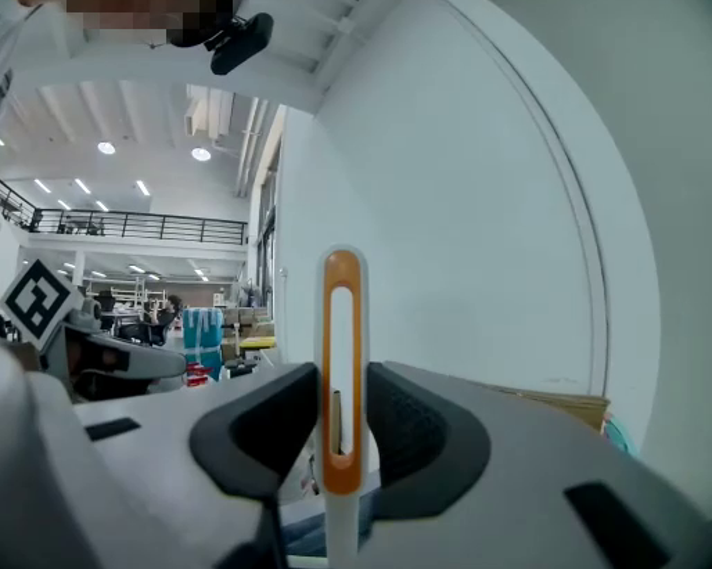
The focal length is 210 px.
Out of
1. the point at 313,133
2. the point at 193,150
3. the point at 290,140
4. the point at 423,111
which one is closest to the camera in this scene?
the point at 423,111

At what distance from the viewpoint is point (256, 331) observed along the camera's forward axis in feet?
7.609

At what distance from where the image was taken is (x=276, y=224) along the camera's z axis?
2.104m

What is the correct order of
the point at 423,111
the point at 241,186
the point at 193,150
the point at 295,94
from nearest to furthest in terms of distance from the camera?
the point at 423,111, the point at 295,94, the point at 193,150, the point at 241,186

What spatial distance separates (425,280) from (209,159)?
22.817 feet

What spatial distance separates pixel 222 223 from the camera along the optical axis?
5342mm

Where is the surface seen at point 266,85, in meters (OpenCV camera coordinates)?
(-0.584, -1.302, 0.958)

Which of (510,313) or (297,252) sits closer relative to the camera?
(510,313)

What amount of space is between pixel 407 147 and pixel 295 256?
3.906 feet

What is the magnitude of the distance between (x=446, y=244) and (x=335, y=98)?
1273 mm

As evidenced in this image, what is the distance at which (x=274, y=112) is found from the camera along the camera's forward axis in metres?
3.090

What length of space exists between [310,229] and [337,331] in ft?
2.314

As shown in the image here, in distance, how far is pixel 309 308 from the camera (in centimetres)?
130.2

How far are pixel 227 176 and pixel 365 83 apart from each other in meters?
6.095

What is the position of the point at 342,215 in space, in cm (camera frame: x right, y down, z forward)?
(-6.3, -33.7, 97.9)

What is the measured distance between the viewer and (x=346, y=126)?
95.7 cm

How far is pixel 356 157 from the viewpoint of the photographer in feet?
2.899

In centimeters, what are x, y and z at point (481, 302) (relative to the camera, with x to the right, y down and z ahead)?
(28.9, 4.5, 44.5)

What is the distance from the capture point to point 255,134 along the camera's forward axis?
3671 millimetres

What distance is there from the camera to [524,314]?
1.198ft

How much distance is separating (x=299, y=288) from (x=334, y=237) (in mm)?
588

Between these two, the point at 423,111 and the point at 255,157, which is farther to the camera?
the point at 255,157
